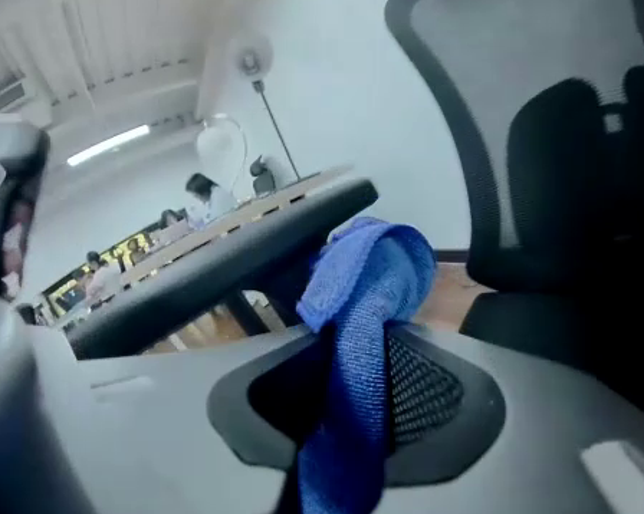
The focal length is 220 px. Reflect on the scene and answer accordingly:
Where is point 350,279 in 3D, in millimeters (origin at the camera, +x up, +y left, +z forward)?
(-11, -13, 105)

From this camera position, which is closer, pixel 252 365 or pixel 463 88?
pixel 252 365

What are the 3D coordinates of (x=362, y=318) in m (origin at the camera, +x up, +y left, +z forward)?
(-0.030, -0.019, 0.103)

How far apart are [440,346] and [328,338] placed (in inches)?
2.00

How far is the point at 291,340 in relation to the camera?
90 mm

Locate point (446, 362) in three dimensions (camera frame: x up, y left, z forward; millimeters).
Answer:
(-38, -41, 66)

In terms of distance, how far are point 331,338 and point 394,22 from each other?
0.39 metres

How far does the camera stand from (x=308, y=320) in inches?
4.19

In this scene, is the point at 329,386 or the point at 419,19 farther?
the point at 419,19

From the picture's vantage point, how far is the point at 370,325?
10.2 centimetres

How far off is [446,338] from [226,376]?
0.264ft

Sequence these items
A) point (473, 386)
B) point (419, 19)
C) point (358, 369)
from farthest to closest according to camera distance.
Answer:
point (419, 19) → point (358, 369) → point (473, 386)

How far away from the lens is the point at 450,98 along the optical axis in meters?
0.19

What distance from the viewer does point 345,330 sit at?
4.07 inches

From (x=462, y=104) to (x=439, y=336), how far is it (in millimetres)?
267

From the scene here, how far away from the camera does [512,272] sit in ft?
0.73

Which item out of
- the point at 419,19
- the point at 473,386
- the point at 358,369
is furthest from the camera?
the point at 419,19

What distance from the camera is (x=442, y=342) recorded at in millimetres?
77

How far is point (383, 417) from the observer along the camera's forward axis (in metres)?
0.10

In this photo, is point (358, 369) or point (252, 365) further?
point (358, 369)

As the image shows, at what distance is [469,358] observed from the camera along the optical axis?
62 mm

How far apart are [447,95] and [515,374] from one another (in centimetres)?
29.4
